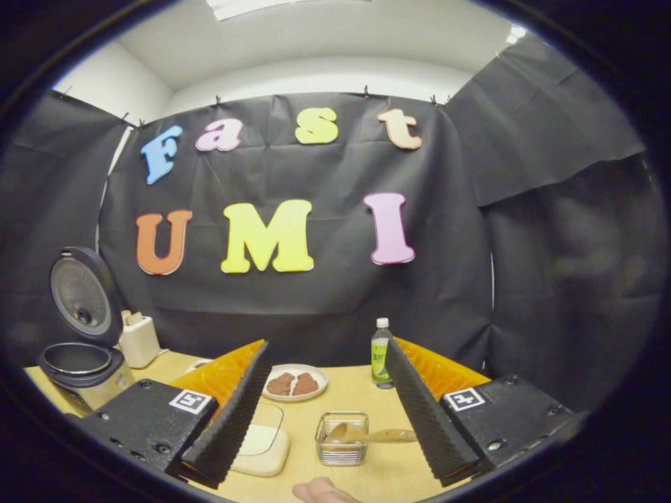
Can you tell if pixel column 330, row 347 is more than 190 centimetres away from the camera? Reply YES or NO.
NO.
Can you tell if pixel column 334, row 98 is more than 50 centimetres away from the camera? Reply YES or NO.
YES.
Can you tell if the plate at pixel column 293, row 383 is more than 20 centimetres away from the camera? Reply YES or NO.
YES.
